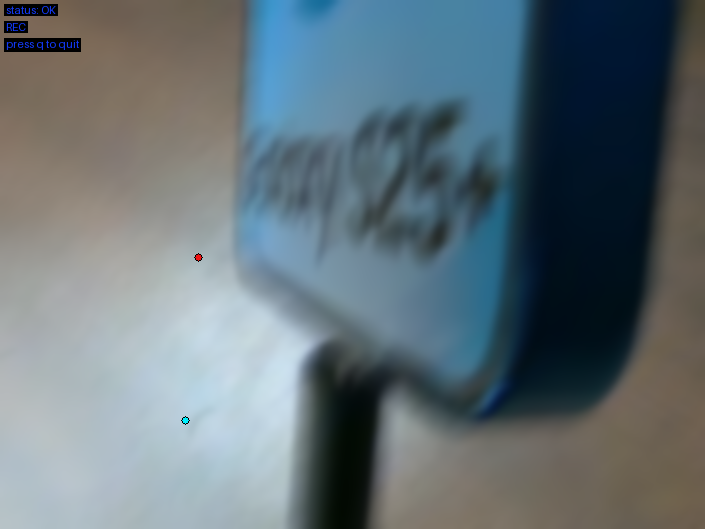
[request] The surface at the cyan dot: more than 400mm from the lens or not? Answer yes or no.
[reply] no
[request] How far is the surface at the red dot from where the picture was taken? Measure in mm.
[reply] 237
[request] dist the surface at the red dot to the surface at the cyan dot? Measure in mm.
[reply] 51
